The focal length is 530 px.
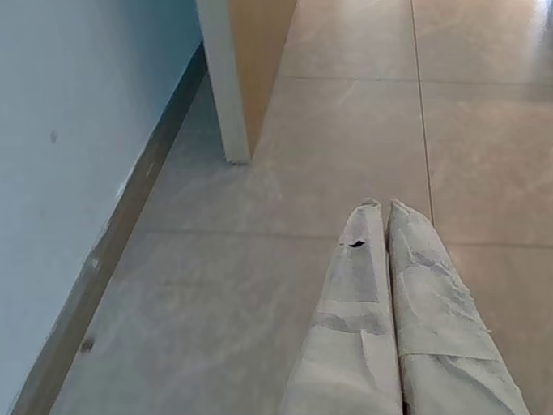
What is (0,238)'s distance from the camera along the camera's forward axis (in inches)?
29.19

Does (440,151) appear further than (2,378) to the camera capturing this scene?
Yes

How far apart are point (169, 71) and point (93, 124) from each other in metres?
0.408

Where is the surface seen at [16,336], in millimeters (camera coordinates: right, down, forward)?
(-366, 185, 775)

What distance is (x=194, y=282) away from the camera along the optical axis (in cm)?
99.8

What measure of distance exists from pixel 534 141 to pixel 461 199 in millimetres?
305

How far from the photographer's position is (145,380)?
851 millimetres

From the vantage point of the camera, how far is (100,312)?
0.963 meters

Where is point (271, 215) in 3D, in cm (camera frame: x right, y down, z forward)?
(-0.9, 1.9, 112.0)

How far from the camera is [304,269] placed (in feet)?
3.282

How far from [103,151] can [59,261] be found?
241 millimetres

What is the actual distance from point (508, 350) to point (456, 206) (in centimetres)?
36.2

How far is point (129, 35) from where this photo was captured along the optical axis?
111.9cm

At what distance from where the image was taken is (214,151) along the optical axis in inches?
51.16

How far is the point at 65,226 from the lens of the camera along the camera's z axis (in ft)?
2.943

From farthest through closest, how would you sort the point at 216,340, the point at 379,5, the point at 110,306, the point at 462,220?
the point at 379,5, the point at 462,220, the point at 110,306, the point at 216,340

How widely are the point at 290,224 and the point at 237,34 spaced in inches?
15.48

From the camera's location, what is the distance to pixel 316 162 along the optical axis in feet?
4.074

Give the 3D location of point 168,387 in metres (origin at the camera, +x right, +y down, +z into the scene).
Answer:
(-0.172, 0.287, 0.839)

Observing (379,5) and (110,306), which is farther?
(379,5)

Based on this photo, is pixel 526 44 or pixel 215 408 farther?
pixel 526 44

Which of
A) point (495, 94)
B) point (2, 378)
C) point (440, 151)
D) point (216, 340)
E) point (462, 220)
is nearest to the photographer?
point (2, 378)

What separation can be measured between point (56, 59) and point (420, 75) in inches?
39.48
